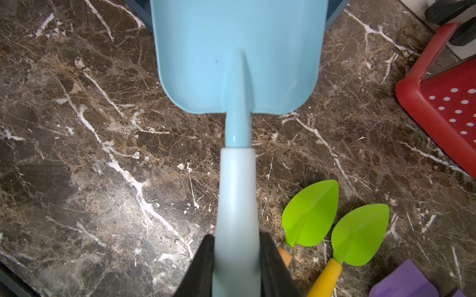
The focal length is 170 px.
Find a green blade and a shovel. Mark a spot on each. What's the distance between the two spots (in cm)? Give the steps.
Green blade: pixel (310, 211), depth ≈ 25.2 cm
Shovel: pixel (238, 52), depth ≈ 8.9 cm
Offset in the image plane ≈ 17.6 cm
Depth offset = 25.2 − 8.9 = 16.3 cm
Total distance = √(offset in the image plane² + depth offset²) = √(17.6² + 16.3²) = 24.0 cm
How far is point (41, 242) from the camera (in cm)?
21.2
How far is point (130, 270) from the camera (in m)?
0.220
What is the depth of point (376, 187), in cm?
27.6
